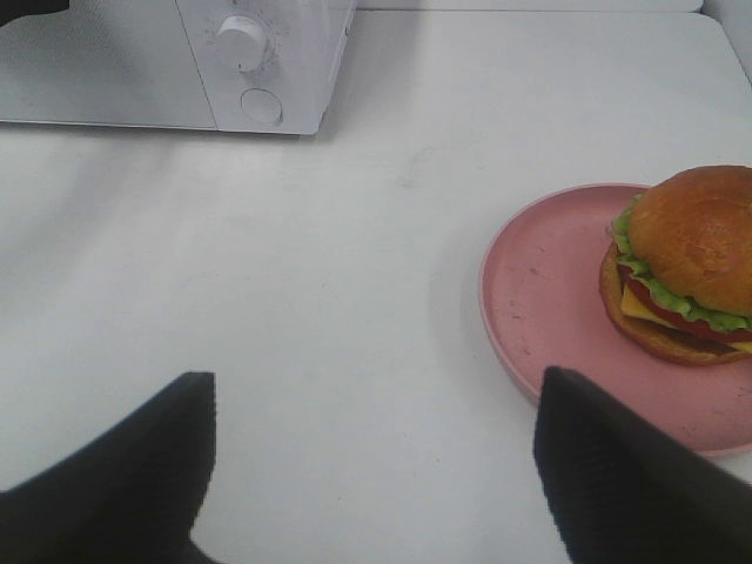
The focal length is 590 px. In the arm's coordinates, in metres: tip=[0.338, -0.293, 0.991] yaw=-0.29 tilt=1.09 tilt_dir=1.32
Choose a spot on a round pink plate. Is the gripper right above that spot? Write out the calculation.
Round pink plate: at (551, 293)
Spot straight below the gripper: below the picture
Gap right in the picture ≈ 0.116 m
Gap up in the picture ≈ 0.201 m
Picture right, in the arm's axes = (cos(yaw), sin(yaw)) = (cos(-0.29), sin(-0.29)) = (0.958, -0.286)
Picture up, in the arm's axes = (-sin(yaw), cos(yaw)) = (0.286, 0.958)
Move = gap right · picture right + gap up · picture up = 0.116 · (0.958, -0.286) + 0.201 · (0.286, 0.958) = (0.169, 0.159) m
Target = tip + move = (0.338, -0.293) + (0.169, 0.159) = (0.507, -0.134) m
Length of the move = √(0.169² + 0.159²) = 0.232 m
Lined up (within 0.02 m)? 0.232 ≥ 0.02, so no
